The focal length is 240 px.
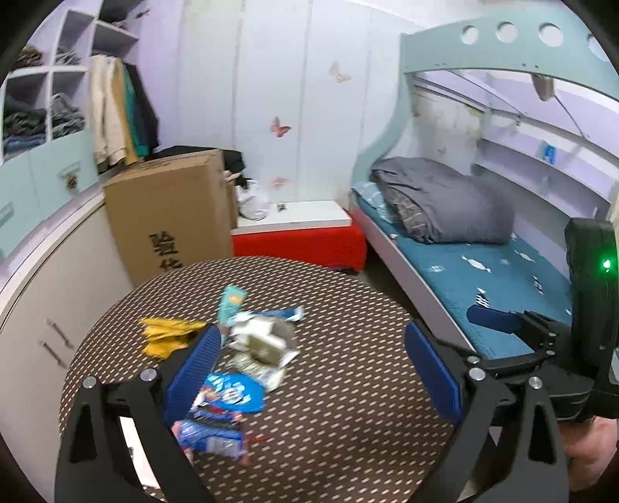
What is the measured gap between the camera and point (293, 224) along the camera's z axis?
1.302 meters

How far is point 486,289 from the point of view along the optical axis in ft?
2.684

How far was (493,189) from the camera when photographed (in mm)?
1102

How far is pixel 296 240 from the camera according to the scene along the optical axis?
130.0 cm

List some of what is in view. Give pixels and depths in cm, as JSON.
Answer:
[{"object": "blue wrapper", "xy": [232, 395], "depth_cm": 22.6}, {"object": "bed", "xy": [484, 271], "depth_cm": 92.9}, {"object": "yellow wrapper", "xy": [166, 334], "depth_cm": 22.2}, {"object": "round bench", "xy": [348, 406], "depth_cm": 22.8}, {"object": "teal packet", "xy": [231, 303], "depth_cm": 32.7}, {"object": "crumpled carton", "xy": [263, 336], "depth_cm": 25.4}]

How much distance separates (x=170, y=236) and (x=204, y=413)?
29.07 inches

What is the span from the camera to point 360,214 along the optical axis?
1.489 m

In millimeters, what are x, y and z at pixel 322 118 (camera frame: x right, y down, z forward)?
(68, -850, 1275)

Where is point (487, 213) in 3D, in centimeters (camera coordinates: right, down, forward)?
(98.4, -25.0, 104.6)

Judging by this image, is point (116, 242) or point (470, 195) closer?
point (116, 242)

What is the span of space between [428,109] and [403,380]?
1752mm

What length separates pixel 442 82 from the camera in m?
1.134

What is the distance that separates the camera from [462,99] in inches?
48.31

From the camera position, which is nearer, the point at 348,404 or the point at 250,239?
the point at 348,404

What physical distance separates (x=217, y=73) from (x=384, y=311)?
4.751 ft

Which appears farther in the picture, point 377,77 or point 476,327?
point 377,77

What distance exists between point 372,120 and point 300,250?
3.158 feet

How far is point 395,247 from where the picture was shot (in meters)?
1.111
